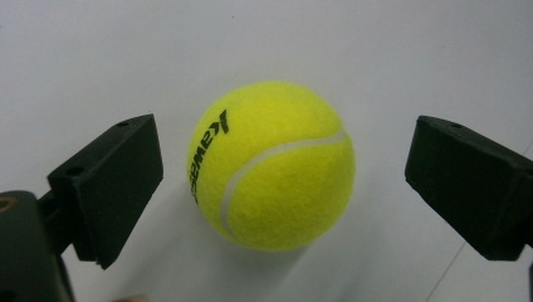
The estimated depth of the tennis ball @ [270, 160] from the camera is 0.081 m.
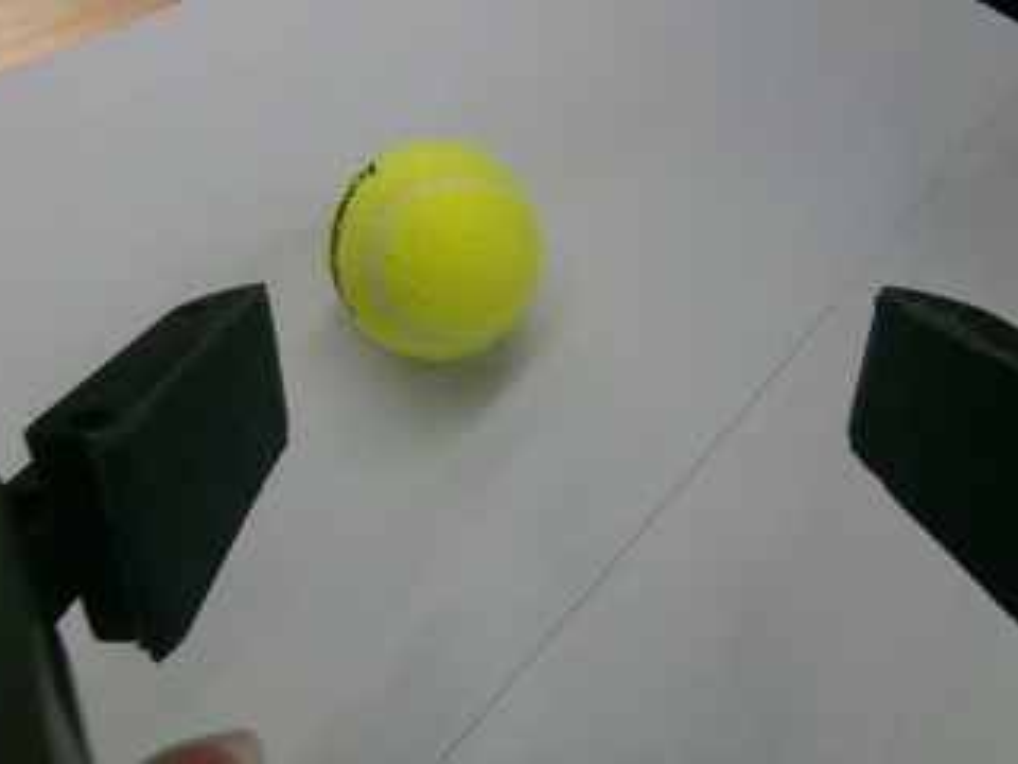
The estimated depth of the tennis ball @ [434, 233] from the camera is 0.188 m.
